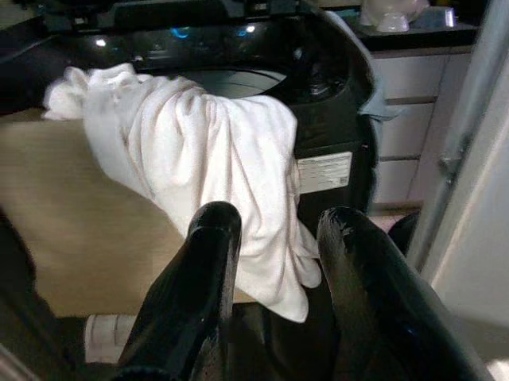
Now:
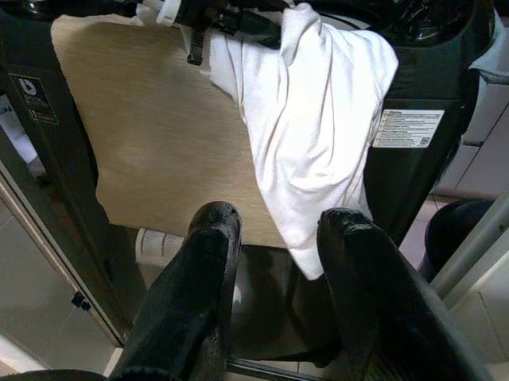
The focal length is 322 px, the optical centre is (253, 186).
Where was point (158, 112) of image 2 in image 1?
[83, 198]
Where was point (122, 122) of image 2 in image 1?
[49, 214]
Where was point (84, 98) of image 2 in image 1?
[5, 197]
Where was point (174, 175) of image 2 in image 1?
[113, 254]
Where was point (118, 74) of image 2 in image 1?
[35, 170]
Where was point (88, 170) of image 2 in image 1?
[24, 264]
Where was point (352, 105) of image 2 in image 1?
[264, 163]
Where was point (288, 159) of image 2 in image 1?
hidden
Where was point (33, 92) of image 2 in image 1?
out of view
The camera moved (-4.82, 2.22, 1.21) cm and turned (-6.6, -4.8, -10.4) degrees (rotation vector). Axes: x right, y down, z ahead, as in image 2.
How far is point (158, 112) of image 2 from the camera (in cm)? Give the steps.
Same point in image 1: (83, 198)
Lens distortion: small
With the camera's turn undone = (83, 198) rotated by (6.6, 4.8, 10.4) degrees = (119, 134)
Shift in x = 119 - 158 = -39 px
Pixels from centre = 119 - 253 = -134 px
Depth = (focal length × move right - pixels from centre × move ahead) / shift = (322 × (-4.82) - (-134) × 1.21) / (-39) = (-1552.04 - (-162.14)) / (-39) = -1389.9 / (-39) = 35.6 cm
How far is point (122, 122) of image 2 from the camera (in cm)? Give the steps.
Same point in image 1: (49, 214)
Lens distortion: small
With the camera's turn undone = (49, 214) rotated by (6.6, 4.8, 10.4) degrees = (86, 143)
Shift in x = 86 - 122 = -36 px
Pixels from centre = 86 - 253 = -167 px
Depth = (focal length × move right - pixels from centre × move ahead) / shift = (322 × (-4.82) - (-167) × 1.21) / (-36) = (-1552.04 - (-202.07)) / (-36) = -1349.97 / (-36) = 37.5 cm
